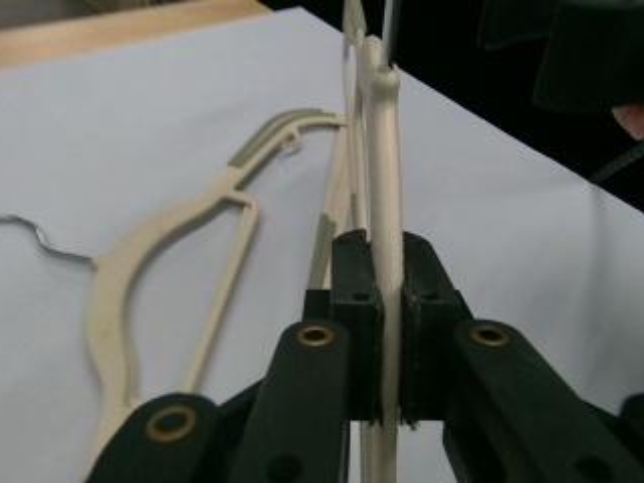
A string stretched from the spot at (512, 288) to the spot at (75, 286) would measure 271mm.
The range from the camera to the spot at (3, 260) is 238mm.
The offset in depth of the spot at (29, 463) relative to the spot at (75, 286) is -55mm.
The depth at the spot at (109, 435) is 191mm.
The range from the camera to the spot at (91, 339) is 217mm.
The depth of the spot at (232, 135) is 346mm.
